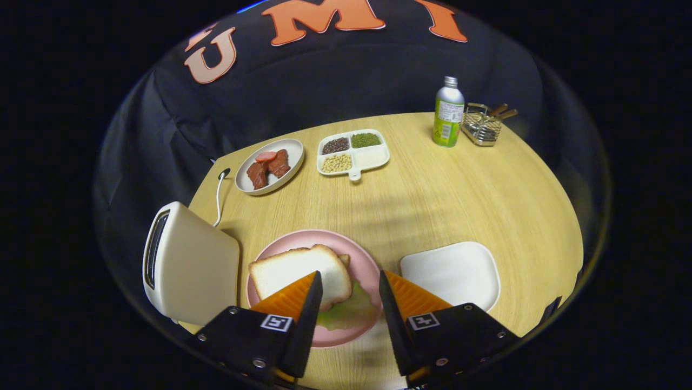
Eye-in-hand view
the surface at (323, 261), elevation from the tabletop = 0.063 m
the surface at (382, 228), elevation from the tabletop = 0.000 m
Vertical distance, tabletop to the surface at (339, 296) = 0.052 m
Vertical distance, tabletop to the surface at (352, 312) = 0.030 m
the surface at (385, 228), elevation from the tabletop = 0.000 m
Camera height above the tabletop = 0.260 m
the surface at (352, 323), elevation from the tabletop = 0.027 m
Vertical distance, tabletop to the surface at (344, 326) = 0.028 m
